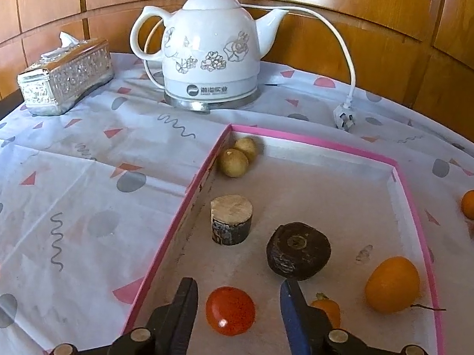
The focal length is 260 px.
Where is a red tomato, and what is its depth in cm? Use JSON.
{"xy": [230, 310], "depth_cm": 13.6}
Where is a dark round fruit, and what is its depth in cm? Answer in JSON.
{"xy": [298, 250], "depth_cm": 16.5}
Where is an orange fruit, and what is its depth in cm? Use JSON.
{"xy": [393, 284], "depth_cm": 14.0}
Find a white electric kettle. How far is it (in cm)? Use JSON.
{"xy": [209, 54], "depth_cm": 29.0}
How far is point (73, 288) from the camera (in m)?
0.16
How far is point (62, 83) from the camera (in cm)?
33.5
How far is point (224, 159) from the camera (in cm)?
23.3
